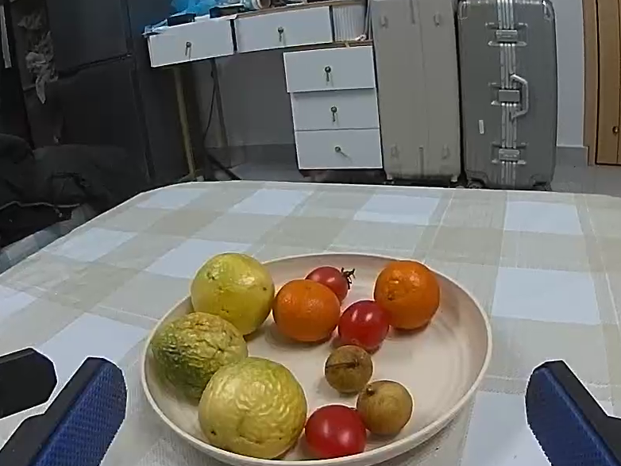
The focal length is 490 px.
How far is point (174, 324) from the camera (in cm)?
24.7
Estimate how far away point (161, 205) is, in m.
0.593
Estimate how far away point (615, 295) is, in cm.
31.0
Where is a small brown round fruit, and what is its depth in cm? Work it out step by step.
Position in the image: (349, 368)
Edge pixels: (349, 345), (349, 394)
Size in pixels = 394 - 345 = 49 px
Real size ≈ 2.6 cm
Distance from the camera = focal length · real size / size in pixels = 490 · 2.6 / 49 = 26.0 cm
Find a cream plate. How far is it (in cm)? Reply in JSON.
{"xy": [442, 361], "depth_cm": 26.6}
